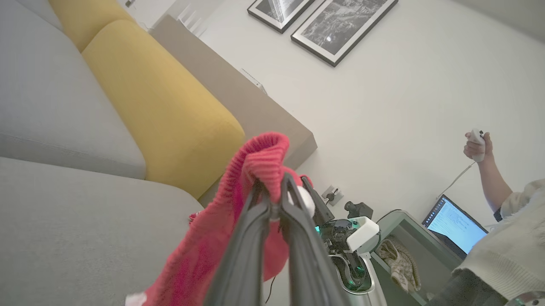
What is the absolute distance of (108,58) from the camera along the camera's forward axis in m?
0.96

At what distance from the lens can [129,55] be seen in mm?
931

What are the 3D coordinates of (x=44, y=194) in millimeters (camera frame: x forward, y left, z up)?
(349, 404, -56)

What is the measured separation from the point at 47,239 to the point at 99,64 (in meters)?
1.02

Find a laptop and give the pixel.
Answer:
(453, 222)

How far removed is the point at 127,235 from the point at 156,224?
0.308 feet

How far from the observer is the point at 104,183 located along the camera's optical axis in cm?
49.5

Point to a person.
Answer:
(502, 221)

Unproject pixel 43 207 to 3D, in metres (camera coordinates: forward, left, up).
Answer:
(0.325, 0.379, -0.074)

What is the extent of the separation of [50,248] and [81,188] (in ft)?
0.60

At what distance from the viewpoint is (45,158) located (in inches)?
19.41

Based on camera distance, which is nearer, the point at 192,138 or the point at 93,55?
the point at 192,138

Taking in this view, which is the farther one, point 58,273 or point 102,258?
point 102,258

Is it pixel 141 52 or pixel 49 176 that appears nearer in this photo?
pixel 49 176

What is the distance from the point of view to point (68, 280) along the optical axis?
0.874 feet

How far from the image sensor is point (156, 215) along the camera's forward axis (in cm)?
53.7

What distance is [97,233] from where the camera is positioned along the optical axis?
0.36 m

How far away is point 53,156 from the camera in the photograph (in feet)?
1.66

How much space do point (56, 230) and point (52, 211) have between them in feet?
0.15
